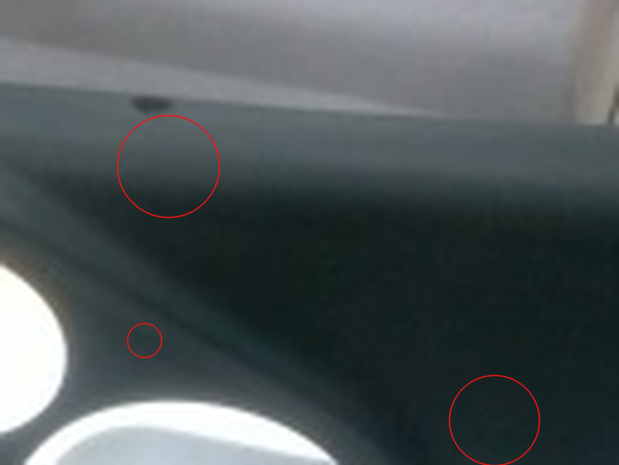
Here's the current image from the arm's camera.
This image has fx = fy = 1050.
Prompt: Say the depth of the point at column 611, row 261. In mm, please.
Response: 80 mm

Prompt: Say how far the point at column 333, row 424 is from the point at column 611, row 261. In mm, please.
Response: 23 mm

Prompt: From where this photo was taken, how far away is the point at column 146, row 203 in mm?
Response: 75 mm

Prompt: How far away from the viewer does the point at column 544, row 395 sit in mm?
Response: 85 mm

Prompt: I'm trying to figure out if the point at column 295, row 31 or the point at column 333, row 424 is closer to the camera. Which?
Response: the point at column 333, row 424

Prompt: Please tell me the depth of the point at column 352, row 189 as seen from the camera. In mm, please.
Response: 77 mm

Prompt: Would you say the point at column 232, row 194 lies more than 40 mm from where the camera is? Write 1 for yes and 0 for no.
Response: 1

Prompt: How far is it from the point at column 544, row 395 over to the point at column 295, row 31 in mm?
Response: 1965 mm

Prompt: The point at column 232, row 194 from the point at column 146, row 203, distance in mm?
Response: 6 mm

